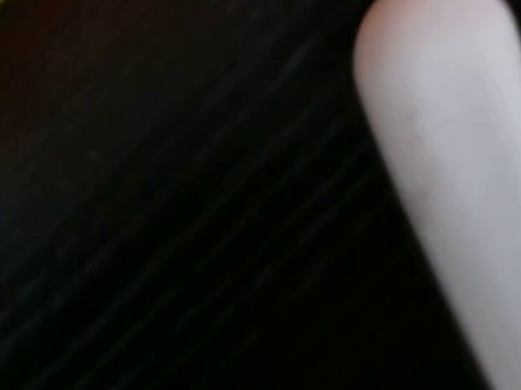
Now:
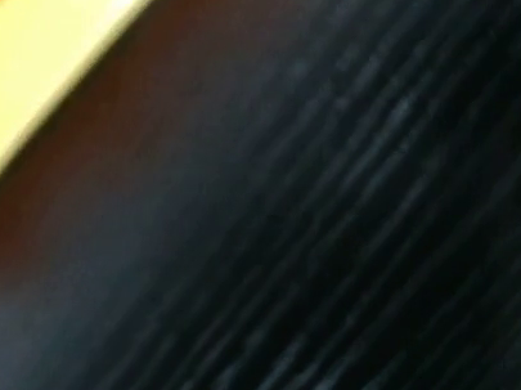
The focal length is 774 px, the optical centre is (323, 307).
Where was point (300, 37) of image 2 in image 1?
out of view
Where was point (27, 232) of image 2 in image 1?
[89, 40]
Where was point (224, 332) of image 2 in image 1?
[323, 211]
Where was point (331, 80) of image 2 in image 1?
out of view
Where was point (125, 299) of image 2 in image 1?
[205, 149]
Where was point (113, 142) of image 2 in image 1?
out of view
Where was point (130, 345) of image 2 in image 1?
[203, 209]
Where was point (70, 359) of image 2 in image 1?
[122, 216]
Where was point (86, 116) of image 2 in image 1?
out of view
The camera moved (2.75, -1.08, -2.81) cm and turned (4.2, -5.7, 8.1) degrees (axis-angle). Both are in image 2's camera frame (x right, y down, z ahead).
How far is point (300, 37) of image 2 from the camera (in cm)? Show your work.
In image 1: out of view, so can't triangulate
Estimated depth: about 13.6 cm
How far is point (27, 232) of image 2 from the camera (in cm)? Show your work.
In image 1: (89, 40)
Lens distortion: small
Without the rotation = (89, 40) rotated by (-4.2, 5.7, -8.1) degrees = (145, 136)
Parallax in x = 145 - 27 = 118 px
Pixels from centre = 145 - 323 = -178 px
Depth = (focal length * move right - pixels from centre * move ahead) / parallax = (774 * 2.75 - (-178) * (-2.81)) / 118 = (2128.5 - 500.18) / 118 = 1628.32 / 118 = 13.8 cm
